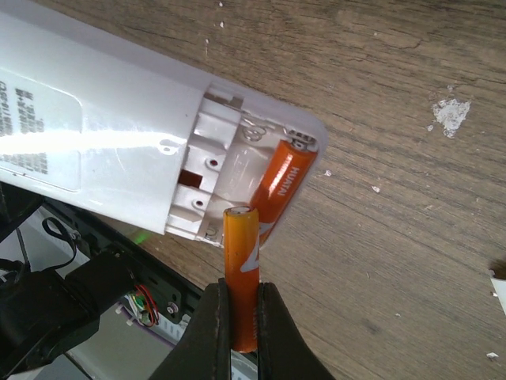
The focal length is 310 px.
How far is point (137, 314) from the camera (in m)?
0.413
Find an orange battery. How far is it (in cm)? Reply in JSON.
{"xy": [241, 226], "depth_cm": 8.3}
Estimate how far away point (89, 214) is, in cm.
41.4
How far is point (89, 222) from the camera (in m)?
0.406
